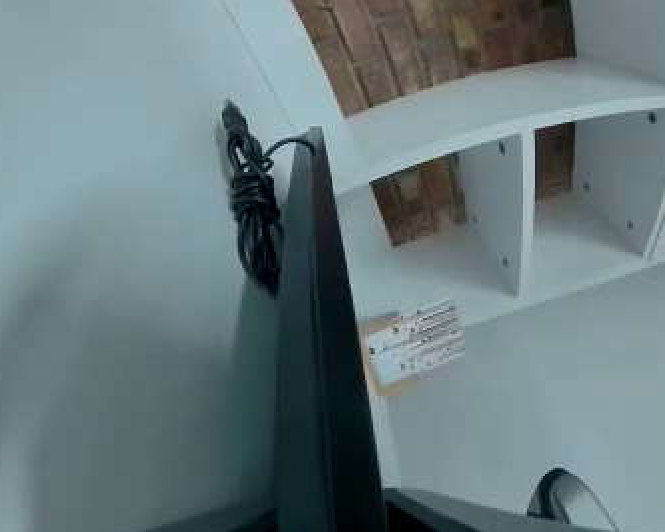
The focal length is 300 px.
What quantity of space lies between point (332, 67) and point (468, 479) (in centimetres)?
86.1

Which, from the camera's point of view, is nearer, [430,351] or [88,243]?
[88,243]

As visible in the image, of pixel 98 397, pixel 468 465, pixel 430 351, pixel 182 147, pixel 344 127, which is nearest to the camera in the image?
pixel 98 397

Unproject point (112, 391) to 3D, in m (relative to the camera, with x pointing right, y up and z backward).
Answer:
(-0.063, -0.032, -0.069)

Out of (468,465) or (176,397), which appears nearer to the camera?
(176,397)

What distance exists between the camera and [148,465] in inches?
2.64

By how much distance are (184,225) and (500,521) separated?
0.529 feet

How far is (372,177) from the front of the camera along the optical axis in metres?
0.307

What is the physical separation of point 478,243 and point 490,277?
0.303 feet

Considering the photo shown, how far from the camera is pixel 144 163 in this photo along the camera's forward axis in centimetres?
12.2

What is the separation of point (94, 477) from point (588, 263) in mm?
609

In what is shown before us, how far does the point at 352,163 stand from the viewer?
0.327 m

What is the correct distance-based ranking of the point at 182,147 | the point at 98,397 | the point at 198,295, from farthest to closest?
the point at 182,147, the point at 198,295, the point at 98,397

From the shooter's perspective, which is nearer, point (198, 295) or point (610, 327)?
point (198, 295)

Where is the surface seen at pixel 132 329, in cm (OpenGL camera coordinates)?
(-6.5, -1.7, -8.6)

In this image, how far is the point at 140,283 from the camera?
0.098 meters

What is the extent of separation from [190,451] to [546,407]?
78.0cm

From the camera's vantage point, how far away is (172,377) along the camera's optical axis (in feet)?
0.302

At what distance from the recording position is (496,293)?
450 millimetres

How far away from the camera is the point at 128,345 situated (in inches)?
3.22

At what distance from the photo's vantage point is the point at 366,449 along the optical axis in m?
0.072

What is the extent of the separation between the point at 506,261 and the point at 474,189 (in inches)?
5.35

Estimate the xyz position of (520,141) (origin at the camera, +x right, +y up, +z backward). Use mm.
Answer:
(191, 139, -289)
